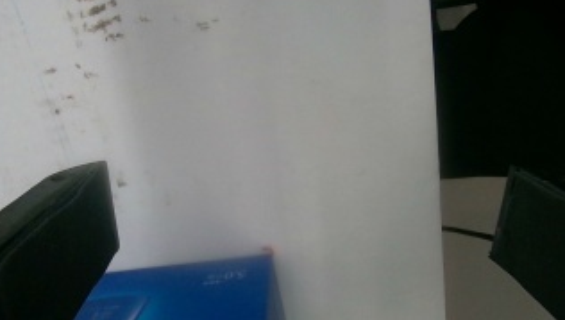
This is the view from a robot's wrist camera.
Input: Depth to the spot at (254, 156), please. In millimeters, please.
Output: 311 millimetres
Input: Can you measure the spot at (219, 190) to the spot at (68, 92)? In millimeters, please.
Output: 142 millimetres
Input: Distance of the spot at (68, 92) from camera < 430 millimetres?
Output: Yes
Input: The spot at (149, 101) — depth? In millimeters, please.
Output: 299 millimetres
Input: camera to the spot at (199, 222) distance pls
In millimeters, please.
Output: 327 millimetres
